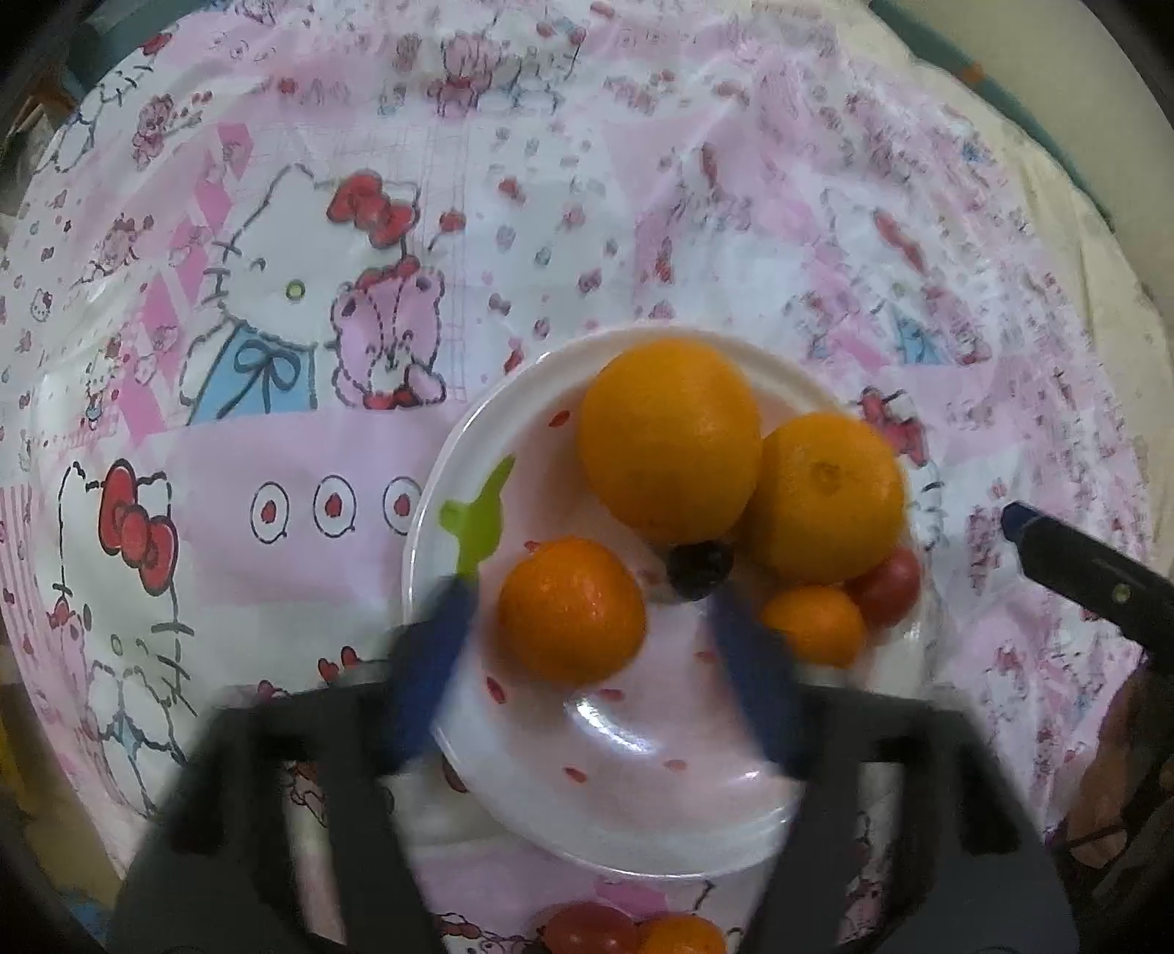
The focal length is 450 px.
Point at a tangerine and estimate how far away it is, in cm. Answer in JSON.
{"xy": [572, 617], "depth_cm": 10.8}
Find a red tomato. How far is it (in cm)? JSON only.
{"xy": [886, 591], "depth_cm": 13.9}
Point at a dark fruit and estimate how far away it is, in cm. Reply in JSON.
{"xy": [698, 568], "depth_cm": 14.3}
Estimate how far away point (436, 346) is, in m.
0.15
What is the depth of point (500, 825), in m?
0.11
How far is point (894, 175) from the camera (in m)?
0.24
